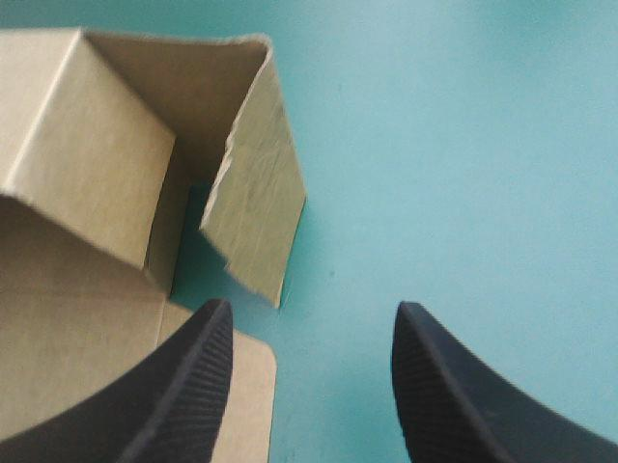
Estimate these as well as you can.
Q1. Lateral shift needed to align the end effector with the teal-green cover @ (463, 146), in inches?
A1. Maybe 5 in to the right.

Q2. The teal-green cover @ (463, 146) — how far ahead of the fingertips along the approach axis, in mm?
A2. Something like 302 mm.

